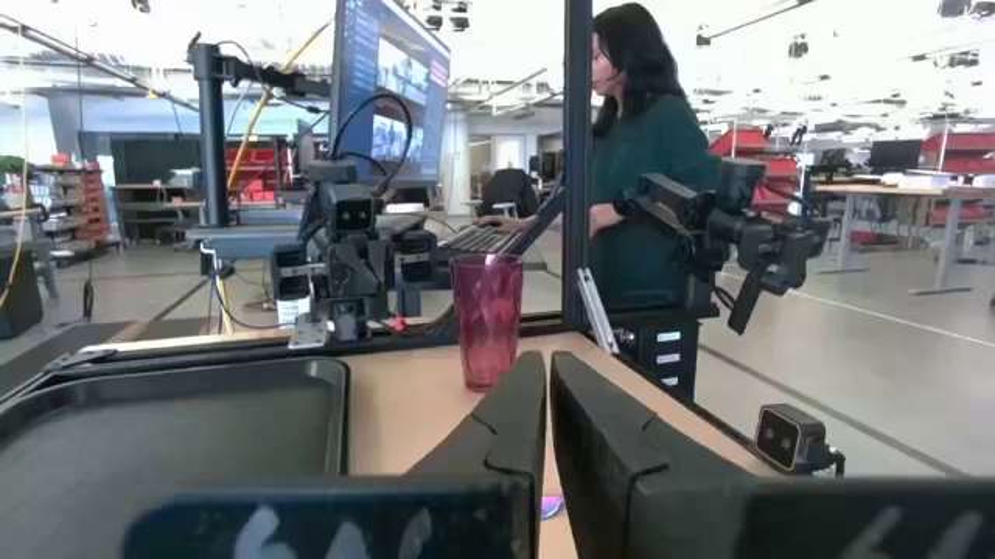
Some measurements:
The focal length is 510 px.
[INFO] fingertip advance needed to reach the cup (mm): 416
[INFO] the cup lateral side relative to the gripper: left
